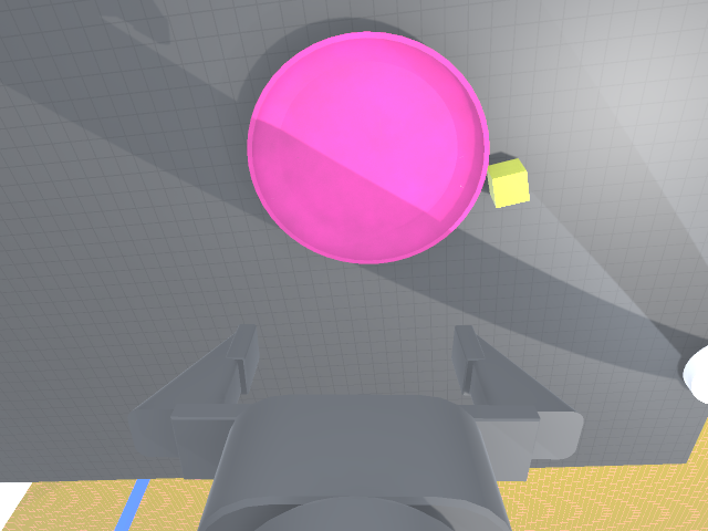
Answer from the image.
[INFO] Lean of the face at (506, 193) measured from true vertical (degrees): 90
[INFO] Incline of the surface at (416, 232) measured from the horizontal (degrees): 32
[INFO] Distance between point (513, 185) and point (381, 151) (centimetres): 11.2
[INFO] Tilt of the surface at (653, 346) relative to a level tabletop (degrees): 0
